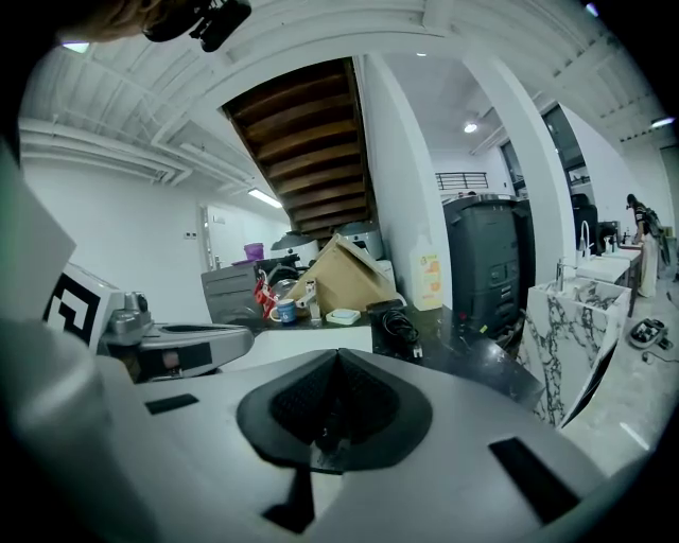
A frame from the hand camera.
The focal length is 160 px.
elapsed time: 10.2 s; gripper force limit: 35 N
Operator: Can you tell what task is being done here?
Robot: It isn't clear from this one view, though the gripper is facing a counter cluttered with household items.
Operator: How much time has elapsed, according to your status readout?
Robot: The elapsed time is 10.2 seconds.
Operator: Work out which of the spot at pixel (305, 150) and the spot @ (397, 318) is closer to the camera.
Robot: the spot @ (397, 318)
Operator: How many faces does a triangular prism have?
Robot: Five faces
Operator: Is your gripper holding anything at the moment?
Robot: No, the gripper doesn't appear to be holding anything.
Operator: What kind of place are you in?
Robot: A white-walled indoor workspace
